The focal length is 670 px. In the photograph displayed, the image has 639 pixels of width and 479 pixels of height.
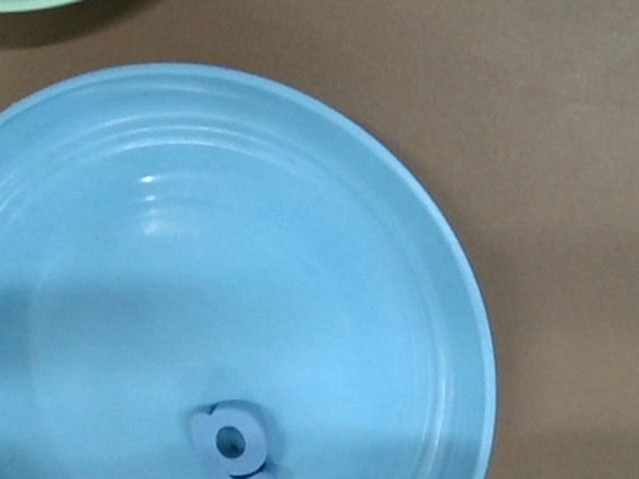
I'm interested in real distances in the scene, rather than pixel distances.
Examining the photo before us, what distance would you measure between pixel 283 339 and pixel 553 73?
0.396ft

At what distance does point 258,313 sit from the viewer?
0.22 meters

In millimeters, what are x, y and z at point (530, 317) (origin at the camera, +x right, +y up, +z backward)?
(69, -26, -226)

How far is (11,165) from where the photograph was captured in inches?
7.95

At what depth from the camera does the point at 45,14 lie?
8.94 inches

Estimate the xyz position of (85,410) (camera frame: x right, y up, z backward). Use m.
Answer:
(-0.081, -0.060, -0.224)

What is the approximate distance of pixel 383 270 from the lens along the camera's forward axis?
22.1 centimetres

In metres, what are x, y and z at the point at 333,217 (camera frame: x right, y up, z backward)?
(0.004, 0.007, -0.218)

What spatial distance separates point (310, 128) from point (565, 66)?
8.3 cm

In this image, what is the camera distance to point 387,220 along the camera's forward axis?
218mm

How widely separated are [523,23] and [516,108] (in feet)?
0.09

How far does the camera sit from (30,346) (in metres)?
0.22

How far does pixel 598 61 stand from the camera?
0.22m

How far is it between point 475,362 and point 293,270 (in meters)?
0.06

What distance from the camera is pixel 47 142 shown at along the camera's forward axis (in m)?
0.20

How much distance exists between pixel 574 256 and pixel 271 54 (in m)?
0.12

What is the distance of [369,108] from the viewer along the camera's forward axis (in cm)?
22.4

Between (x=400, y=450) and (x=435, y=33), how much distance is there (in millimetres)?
135
